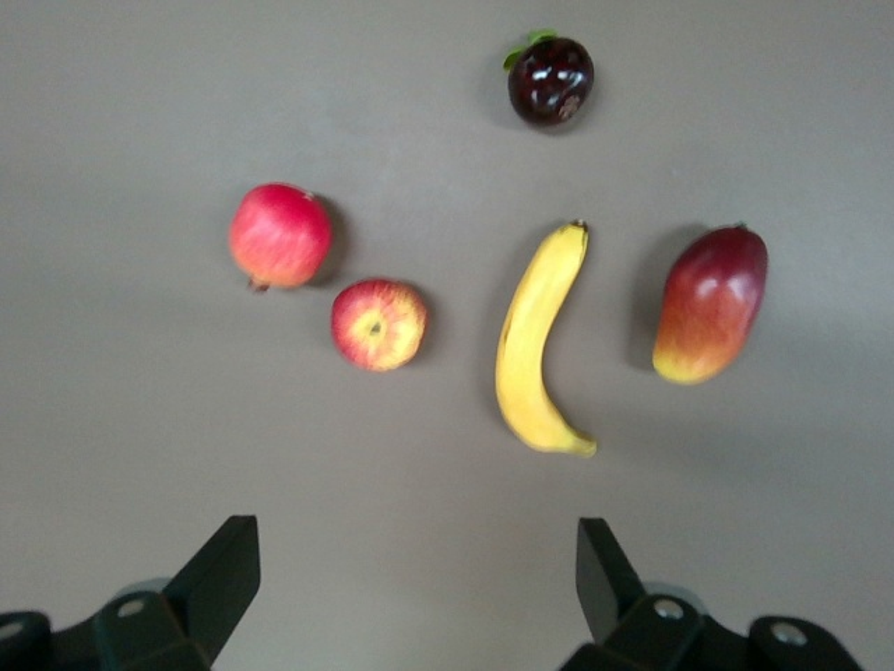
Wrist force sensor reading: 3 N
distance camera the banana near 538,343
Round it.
The depth is 17 inches.

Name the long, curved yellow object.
A banana.

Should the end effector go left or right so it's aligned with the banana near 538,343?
From what I can see, right.

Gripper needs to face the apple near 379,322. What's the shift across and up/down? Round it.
You'd go 2 inches left and 2 inches up.

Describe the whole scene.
Several pieces of fruit, or fruit look-alikes, are spread out on a plain grey surface. They are mostly red, yellow and dark purple in colour. Black gripper parts reach in from the bottom edge.

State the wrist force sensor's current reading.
3 N.

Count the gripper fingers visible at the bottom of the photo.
There are two gripper fingers visible.

